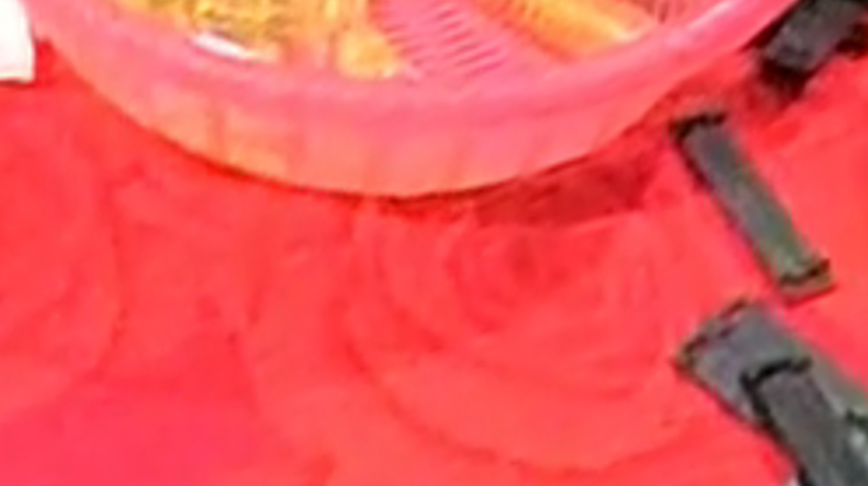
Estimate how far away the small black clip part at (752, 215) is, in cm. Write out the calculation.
Opposite edges: (688, 117), (812, 292)
Actual size ≈ 4.0 cm
Size in the image = √((812 − 688)² + (292 − 117)²) = 214 px
Focal length ≈ 2100 px
Distance from the camera = focal length × actual size ÷ size in the image = 2100 × 4.0 ÷ 214 = 39.3 cm
